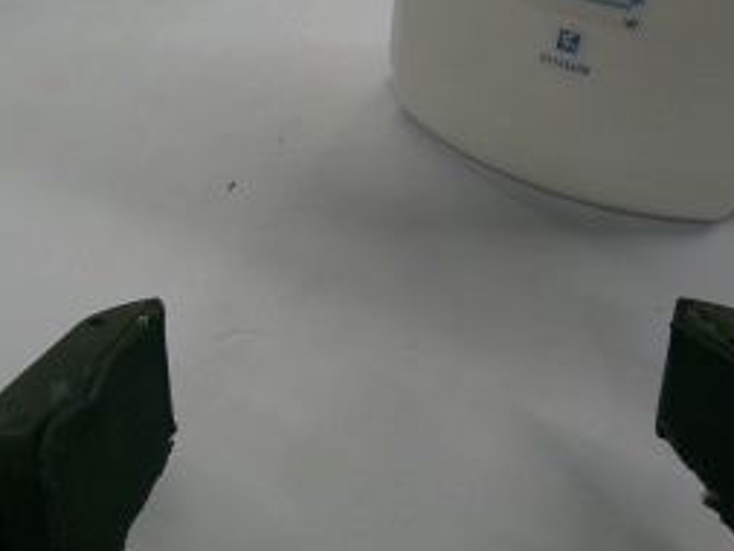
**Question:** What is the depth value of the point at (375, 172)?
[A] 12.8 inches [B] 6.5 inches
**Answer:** [B]

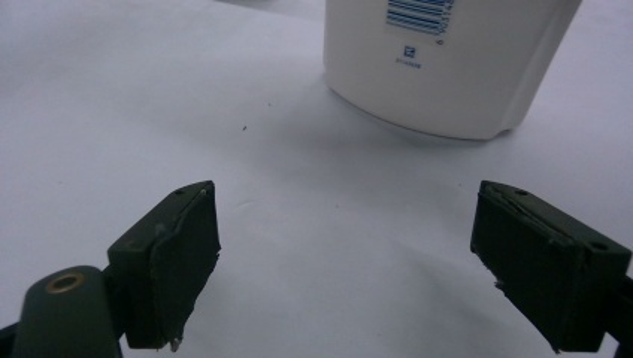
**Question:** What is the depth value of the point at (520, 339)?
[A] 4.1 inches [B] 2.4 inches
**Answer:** [A]

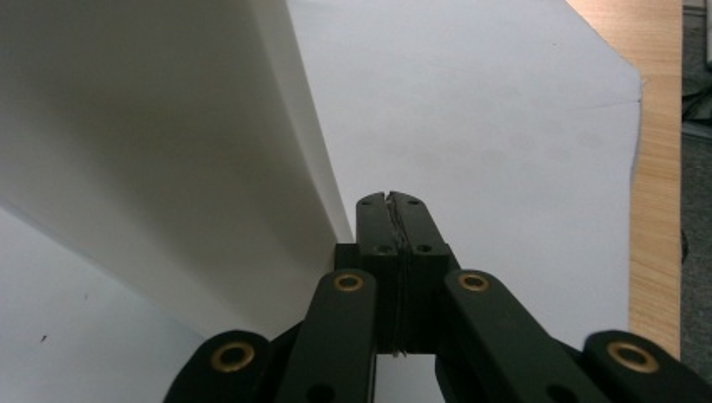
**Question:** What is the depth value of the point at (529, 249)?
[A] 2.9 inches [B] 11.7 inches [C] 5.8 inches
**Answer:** [C]

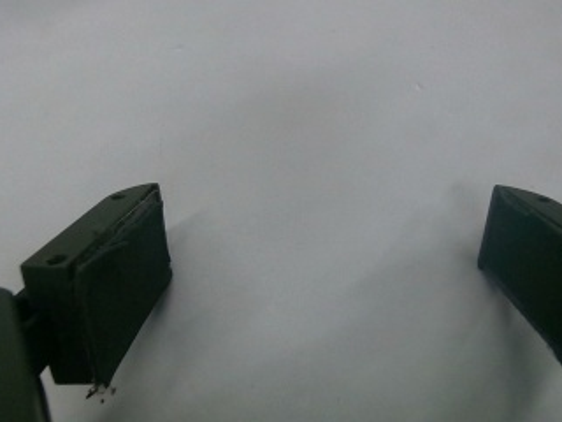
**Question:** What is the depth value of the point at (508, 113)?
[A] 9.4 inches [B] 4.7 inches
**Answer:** [B]

